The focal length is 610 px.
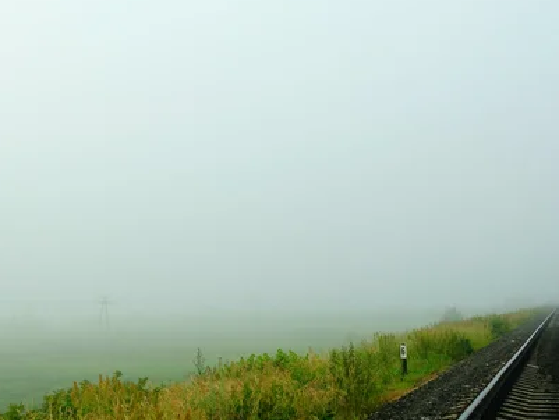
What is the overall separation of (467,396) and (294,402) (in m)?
3.59

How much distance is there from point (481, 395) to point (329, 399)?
2.22 m

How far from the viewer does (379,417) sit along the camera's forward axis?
910 cm

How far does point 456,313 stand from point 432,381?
52.9m

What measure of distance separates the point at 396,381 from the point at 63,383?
27233mm

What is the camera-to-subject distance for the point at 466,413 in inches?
297

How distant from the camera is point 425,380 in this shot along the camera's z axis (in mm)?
14621

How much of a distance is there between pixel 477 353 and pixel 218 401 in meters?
14.2

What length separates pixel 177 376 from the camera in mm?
34492

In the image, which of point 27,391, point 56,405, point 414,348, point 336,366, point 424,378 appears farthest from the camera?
point 27,391

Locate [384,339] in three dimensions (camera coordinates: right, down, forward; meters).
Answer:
(3.25, 4.05, 19.20)

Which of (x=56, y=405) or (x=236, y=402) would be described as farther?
(x=56, y=405)

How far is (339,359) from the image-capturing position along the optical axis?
12008mm

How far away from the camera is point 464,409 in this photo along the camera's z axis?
8403 mm

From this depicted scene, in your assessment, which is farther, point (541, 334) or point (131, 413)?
point (541, 334)

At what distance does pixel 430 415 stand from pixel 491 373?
16.9ft

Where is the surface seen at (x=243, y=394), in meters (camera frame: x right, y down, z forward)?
(-0.47, 2.36, 7.83)

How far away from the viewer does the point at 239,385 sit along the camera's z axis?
8.31m

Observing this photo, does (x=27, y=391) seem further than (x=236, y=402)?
Yes

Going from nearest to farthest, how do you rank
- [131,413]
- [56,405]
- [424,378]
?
[131,413] < [56,405] < [424,378]

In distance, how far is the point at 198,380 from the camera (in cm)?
1020

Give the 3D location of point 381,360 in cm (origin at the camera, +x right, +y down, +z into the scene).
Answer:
(268, 399, 1633)

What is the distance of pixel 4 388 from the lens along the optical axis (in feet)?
118
